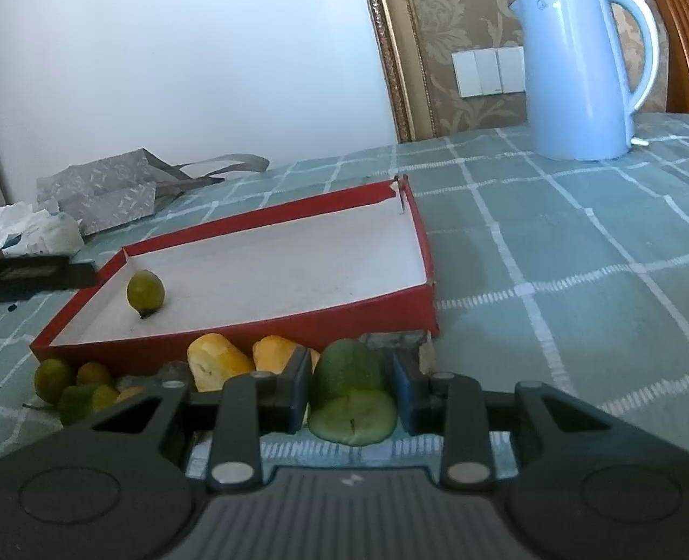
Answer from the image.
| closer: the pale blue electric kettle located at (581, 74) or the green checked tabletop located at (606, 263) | green checked tabletop |
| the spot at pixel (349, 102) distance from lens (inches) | 30.9 |
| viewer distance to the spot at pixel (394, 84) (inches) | 26.5 |
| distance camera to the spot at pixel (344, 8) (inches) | 27.0 |
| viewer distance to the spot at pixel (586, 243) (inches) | 10.4 |
